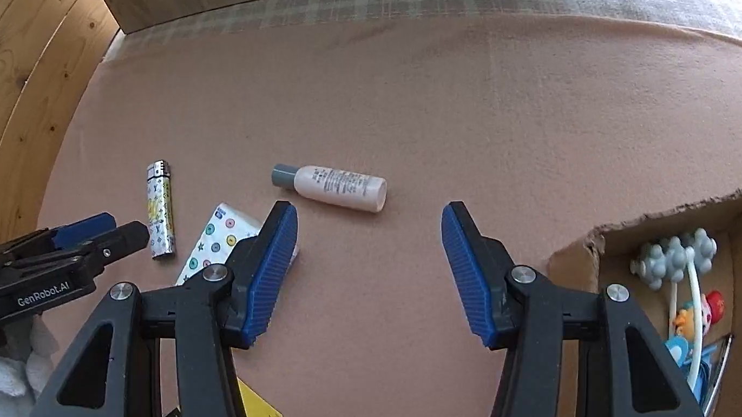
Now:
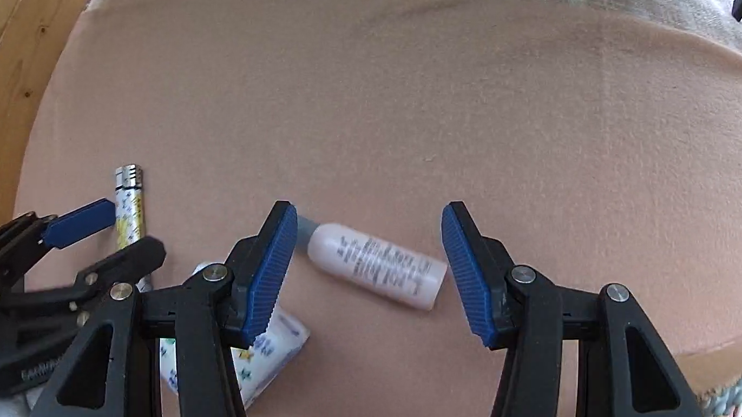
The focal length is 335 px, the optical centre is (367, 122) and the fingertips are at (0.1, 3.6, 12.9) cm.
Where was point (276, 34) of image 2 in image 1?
[265, 64]
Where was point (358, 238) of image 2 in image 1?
[325, 169]
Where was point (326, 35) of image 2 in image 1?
[300, 61]
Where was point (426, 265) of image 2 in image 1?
[369, 179]
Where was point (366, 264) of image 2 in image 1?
[330, 183]
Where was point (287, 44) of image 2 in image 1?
[273, 69]
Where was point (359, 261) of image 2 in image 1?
[326, 182]
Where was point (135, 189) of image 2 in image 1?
[164, 177]
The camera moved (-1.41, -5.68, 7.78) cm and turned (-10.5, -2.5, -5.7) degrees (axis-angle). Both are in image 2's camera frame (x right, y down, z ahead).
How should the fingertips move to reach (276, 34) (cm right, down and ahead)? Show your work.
In image 1: (265, 64)
Lens distortion: small
With the camera's turn undone = (265, 64) rotated by (10.5, 2.5, 5.7) degrees = (285, -11)
Parallax in y = -11 - 34 = -45 px
Pixels from centre = -11 - 122 = -133 px
Depth = (focal length · move down - pixels from centre · move ahead) / parallax = (335 · (-5.68) - (-133) · 7.78) / (-45) = (-1902.8 - (-1034.74)) / (-45) = -868.06 / (-45) = 19.3 cm
Right of the camera ≈ -5.6 cm
Down from the camera ≈ -5.4 cm
From the fingertips = (right, down, depth) - fingertips = (-5.6, -5.4, 19.3) - (0.1, 3.6, 12.9) = (-5.7, -9.0, 6.4) cm
Would the fingertips close on that exact spot? no
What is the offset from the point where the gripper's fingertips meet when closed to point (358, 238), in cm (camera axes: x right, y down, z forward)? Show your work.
In image 1: (325, 169)
Lens distortion: small
With the camera's turn undone = (325, 169) rotated by (10.5, 2.5, 5.7) degrees = (339, 104)
Parallax in y = 104 - 238 = -134 px
Pixels from centre = 104 - 122 = -18 px
Depth = (focal length · move down - pixels from centre · move ahead) / parallax = (335 · (-5.68) - (-18) · 7.78) / (-134) = (-1902.8 - (-140.04)) / (-134) = -1762.76 / (-134) = 13.2 cm
Right of the camera ≈ -0.4 cm
Down from the camera ≈ 4.8 cm
From the fingertips = (right, down, depth) - fingertips = (-0.4, 4.8, 13.2) - (0.1, 3.6, 12.9) = (-0.5, 1.2, 0.3) cm
Would the fingertips close on that exact spot? maybe
